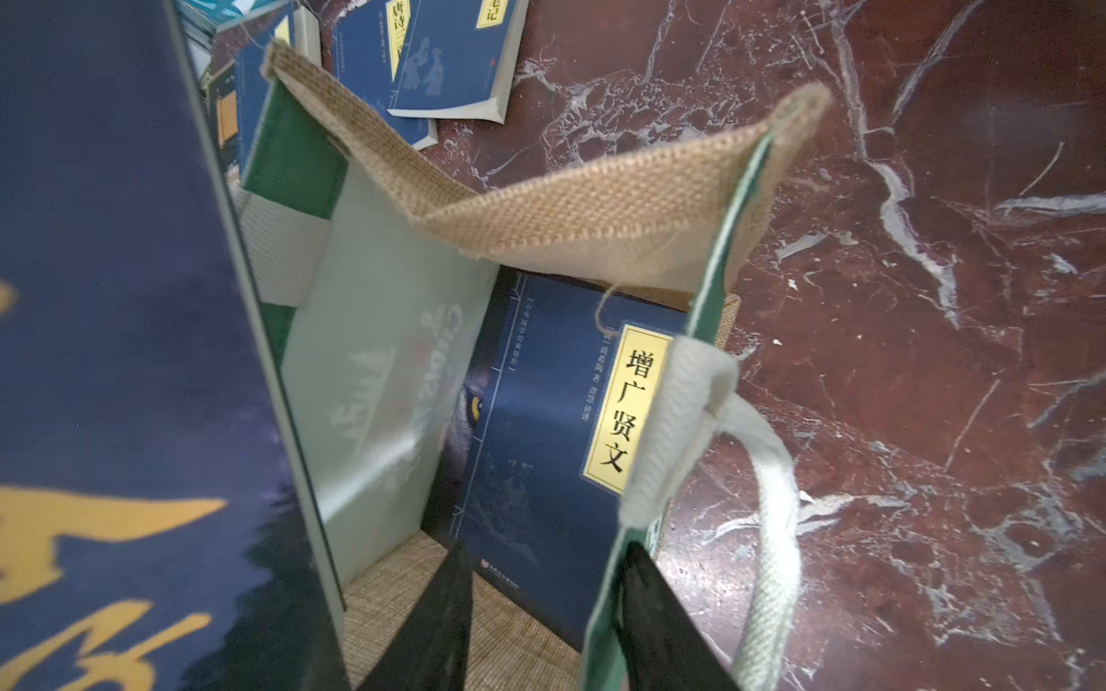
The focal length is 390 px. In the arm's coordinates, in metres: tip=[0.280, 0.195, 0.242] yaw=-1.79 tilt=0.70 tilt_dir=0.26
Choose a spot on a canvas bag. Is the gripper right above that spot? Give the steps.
Canvas bag: pixel (620, 221)
Where the gripper would land: (649, 450)
Offset right in the picture ≈ 0.020 m (as if seen from straight overhead; perspective puts the point's pixel left of the landing spot)
Offset up in the picture ≈ 0.079 m
Picture right, in the arm's axes = (cos(yaw), sin(yaw)) = (cos(-1.79), sin(-1.79)) = (-0.217, -0.976)
Picture up, in the arm's axes = (-sin(yaw), cos(yaw)) = (0.976, -0.217)
Move = offset right · picture right + offset up · picture up = 0.020 · (-0.217, -0.976) + 0.079 · (0.976, -0.217) = (0.073, -0.037) m
New position = tip + move = (0.280, 0.195) + (0.073, -0.037) = (0.353, 0.158) m
Distance to move = √(0.073² + (-0.037)²) = 0.082 m
Lined up (within 0.02 m)? 0.082 ≥ 0.02, so no
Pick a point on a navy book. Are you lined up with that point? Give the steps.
Navy book: pixel (539, 450)
Where the gripper would land: (649, 450)
Offset right in the picture ≈ -0.062 m
Offset up in the picture ≈ 0.006 m
Picture right, in the arm's axes = (cos(yaw), sin(yaw)) = (cos(-1.79), sin(-1.79)) = (-0.217, -0.976)
Picture up, in the arm's axes = (-sin(yaw), cos(yaw)) = (0.976, -0.217)
Move = offset right · picture right + offset up · picture up = -0.062 · (-0.217, -0.976) + 0.006 · (0.976, -0.217) = (0.019, 0.059) m
New position = tip + move = (0.280, 0.195) + (0.019, 0.059) = (0.299, 0.254) m
Distance to move = √(0.019² + 0.059²) = 0.062 m
Lined up (within 0.02 m)? 0.062 ≥ 0.02, so no
